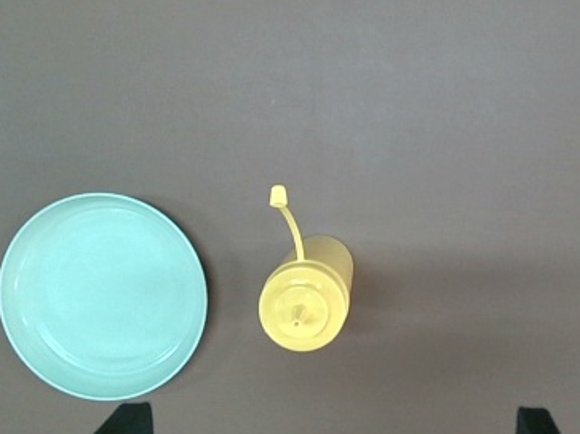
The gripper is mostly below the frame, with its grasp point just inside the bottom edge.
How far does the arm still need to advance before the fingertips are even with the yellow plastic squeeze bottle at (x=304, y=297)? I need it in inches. Approximately 10 in
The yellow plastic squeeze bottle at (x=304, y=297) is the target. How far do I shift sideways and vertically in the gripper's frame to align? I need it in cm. Left: 4 cm / down: 4 cm
